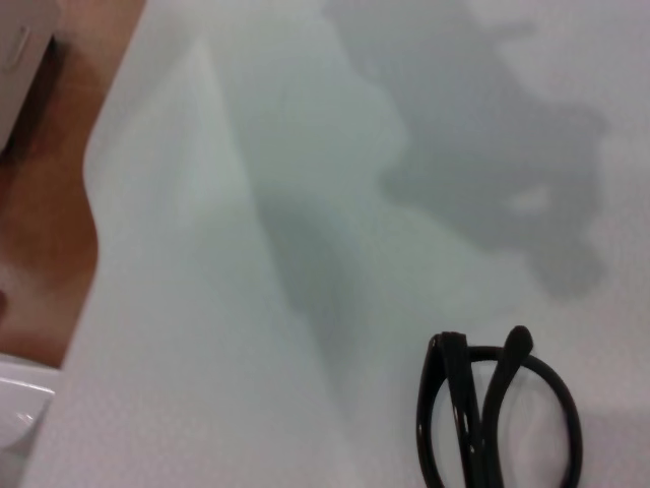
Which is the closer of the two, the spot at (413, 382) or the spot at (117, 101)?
the spot at (413, 382)
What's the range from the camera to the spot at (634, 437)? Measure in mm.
197mm
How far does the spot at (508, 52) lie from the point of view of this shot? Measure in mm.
260mm
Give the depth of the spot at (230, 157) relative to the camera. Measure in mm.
240mm
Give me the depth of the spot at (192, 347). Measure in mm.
209mm
